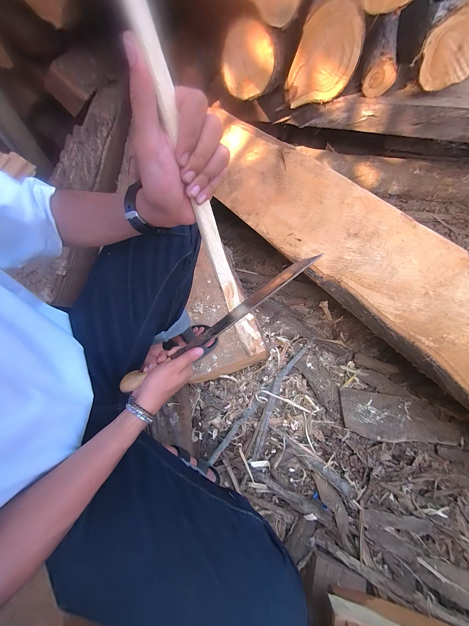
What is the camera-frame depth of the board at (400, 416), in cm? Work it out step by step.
Edges: (341, 410), (461, 429)
Physical size across the view ≈ 39.6 cm
Apparent size = √((461 − 341)² + (429 − 410)²) = 121 px
Focal length ≈ 210 px
Distance from the camera = focal length × physical size ÷ apparent size = 210 × 39.6 ÷ 121 = 68.7 cm
